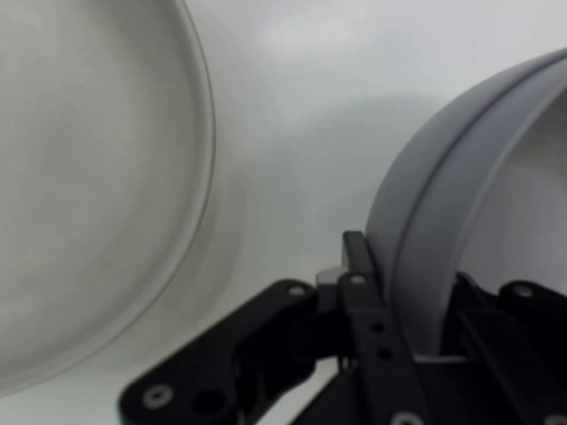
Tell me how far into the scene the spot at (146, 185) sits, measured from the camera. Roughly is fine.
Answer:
approx. 21 cm
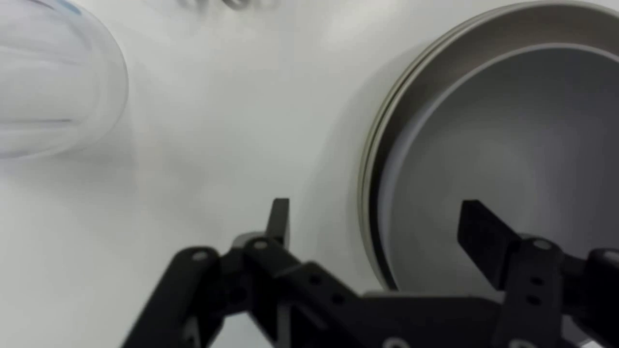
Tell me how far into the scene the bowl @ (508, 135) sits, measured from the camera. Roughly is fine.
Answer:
approx. 25 cm
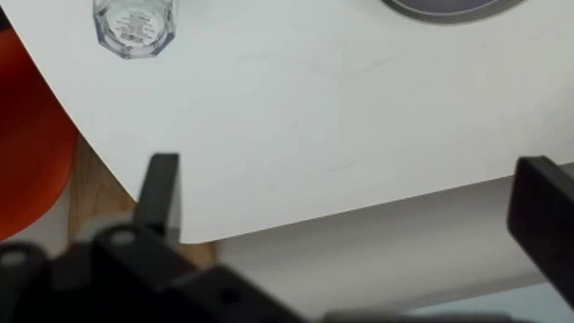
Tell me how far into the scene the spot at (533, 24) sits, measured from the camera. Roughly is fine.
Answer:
approx. 74 cm
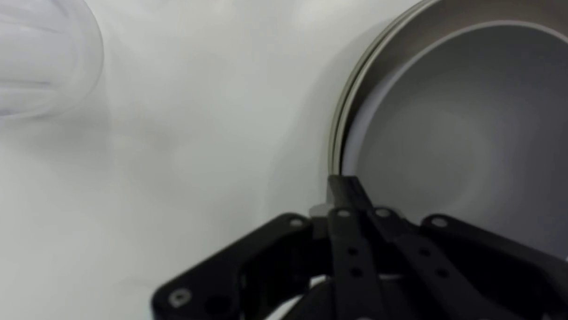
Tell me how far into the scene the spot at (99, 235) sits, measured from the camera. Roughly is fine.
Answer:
approx. 26 cm
